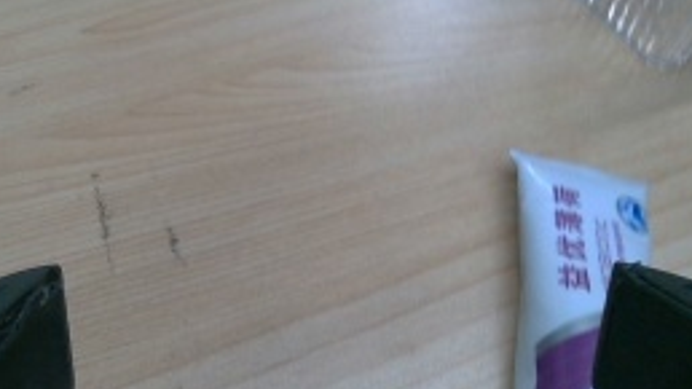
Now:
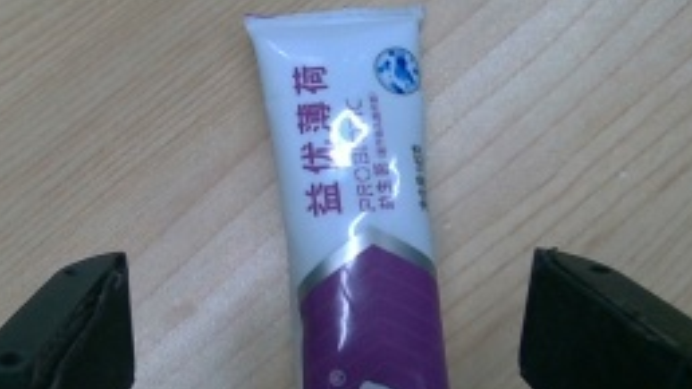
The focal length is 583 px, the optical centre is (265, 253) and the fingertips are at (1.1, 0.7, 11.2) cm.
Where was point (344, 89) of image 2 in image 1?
[593, 211]
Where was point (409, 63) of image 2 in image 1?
[642, 212]
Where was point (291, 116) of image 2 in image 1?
[549, 215]
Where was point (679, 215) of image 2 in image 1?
out of view
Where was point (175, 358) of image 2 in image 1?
[387, 385]
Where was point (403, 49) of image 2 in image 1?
[638, 202]
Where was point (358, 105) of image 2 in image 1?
[603, 225]
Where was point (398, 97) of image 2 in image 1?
[633, 232]
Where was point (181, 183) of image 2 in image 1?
[423, 249]
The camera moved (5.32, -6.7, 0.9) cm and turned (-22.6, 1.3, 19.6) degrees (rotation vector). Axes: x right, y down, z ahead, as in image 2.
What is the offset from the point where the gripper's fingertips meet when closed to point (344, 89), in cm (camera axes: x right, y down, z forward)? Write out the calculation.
Same point in image 1: (593, 211)
Lens distortion: small
With the camera's turn undone = (593, 211) rotated by (22.6, -1.3, -19.6) degrees = (546, -163)
Shift in y = -163 - 89 = -252 px
Pixels from centre = -163 - 253 = -416 px
Depth = (focal length * move down - pixels from centre * move ahead) / shift = (583 * (-6.7) - (-416) * 0.9) / (-252) = (-3906.1 - (-374.4)) / (-252) = -3531.7 / (-252) = 14.0 cm
Right of the camera = (x - centre x) * depth / focal length = (344 - 265) * 14.0 / 583 = 1.9 cm
Down from the camera = (y - centre y) * depth / focal length = (89 - 253) * 14.0 / 583 = -3.9 cm
From the fingertips = (right, down, depth) - fingertips = (1.9, -3.9, 14.0) - (1.1, 0.7, 11.2) = (0.8, -4.6, 2.8) cm
Would closing now pinch that exact spot? no
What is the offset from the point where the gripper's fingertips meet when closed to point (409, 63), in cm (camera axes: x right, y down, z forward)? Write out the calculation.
Same point in image 1: (642, 212)
Lens distortion: small
With the camera's turn undone = (642, 212) rotated by (22.6, -1.3, -19.6) degrees = (600, -182)
Shift in y = -182 - 63 = -245 px
Pixels from centre = -182 - 253 = -435 px
Depth = (focal length * move down - pixels from centre * move ahead) / shift = (583 * (-6.7) - (-435) * 0.9) / (-245) = (-3906.1 - (-391.5)) / (-245) = -3514.6 / (-245) = 14.3 cm
Right of the camera = (x - centre x) * depth / focal length = (409 - 265) * 14.3 / 583 = 3.5 cm
Down from the camera = (y - centre y) * depth / focal length = (63 - 253) * 14.3 / 583 = -4.7 cm
From the fingertips = (right, down, depth) - fingertips = (3.5, -4.7, 14.3) - (1.1, 0.7, 11.2) = (2.4, -5.4, 3.1) cm
Would closing now pinch that exact spot? no
